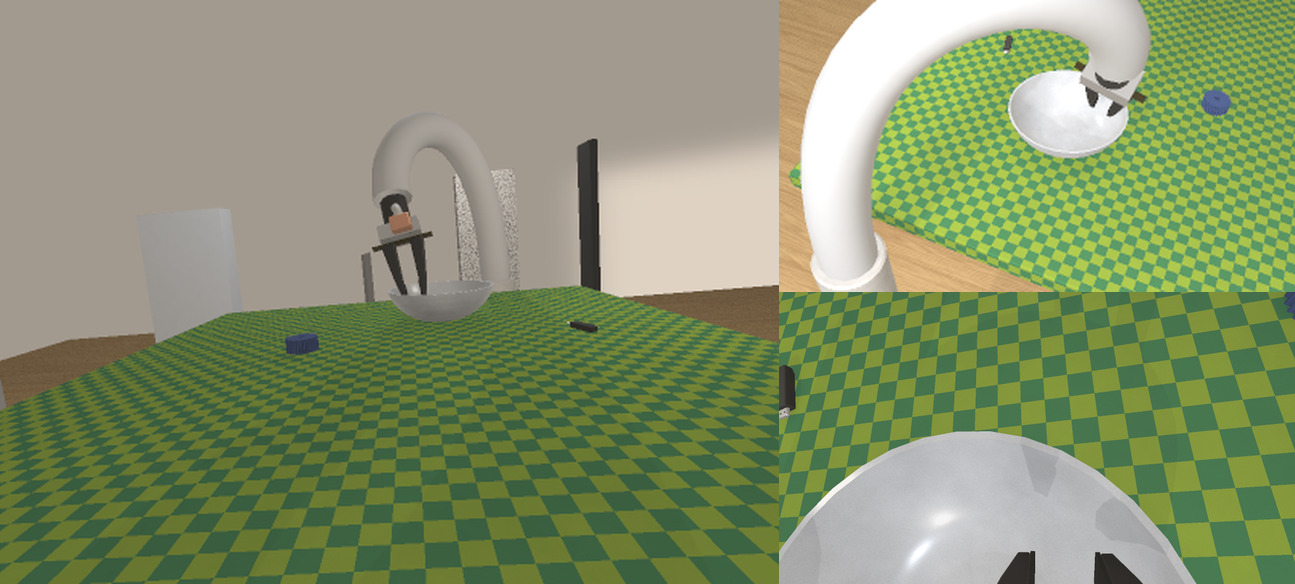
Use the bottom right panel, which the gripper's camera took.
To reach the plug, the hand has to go left.
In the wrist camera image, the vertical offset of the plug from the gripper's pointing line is 70 mm up.
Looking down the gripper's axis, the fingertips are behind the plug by 112 mm.
